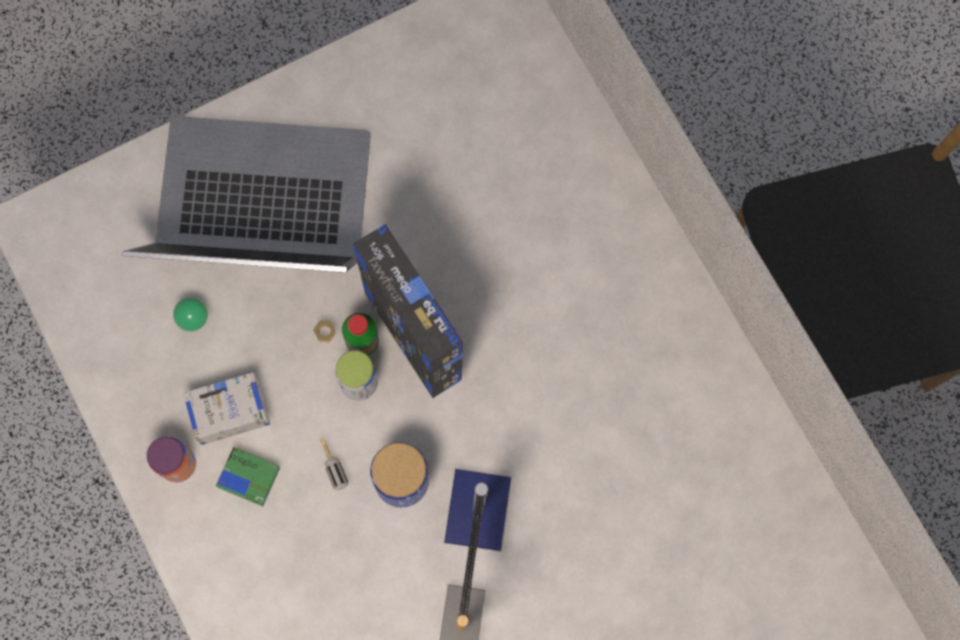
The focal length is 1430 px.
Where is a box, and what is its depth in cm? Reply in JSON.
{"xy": [226, 408], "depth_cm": 225.4}
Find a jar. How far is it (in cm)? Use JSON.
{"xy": [356, 375], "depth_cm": 221.5}
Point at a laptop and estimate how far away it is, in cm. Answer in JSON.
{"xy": [261, 194], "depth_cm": 239.1}
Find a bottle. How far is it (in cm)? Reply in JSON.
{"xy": [360, 333], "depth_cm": 223.7}
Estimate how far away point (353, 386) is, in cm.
221.3
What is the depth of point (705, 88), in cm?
328.1
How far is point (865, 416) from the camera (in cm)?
311.0
